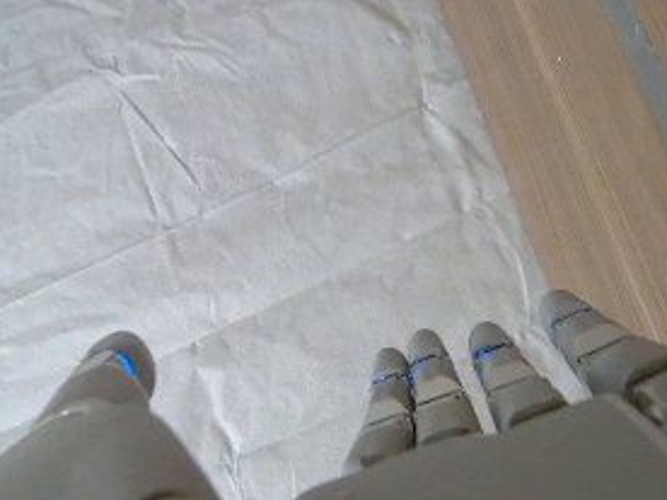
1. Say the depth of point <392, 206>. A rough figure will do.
21 inches
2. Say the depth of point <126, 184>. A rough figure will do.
23 inches
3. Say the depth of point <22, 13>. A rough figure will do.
26 inches
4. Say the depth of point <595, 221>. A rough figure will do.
14 inches
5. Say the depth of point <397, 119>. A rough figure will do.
22 inches
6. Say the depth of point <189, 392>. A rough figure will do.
20 inches
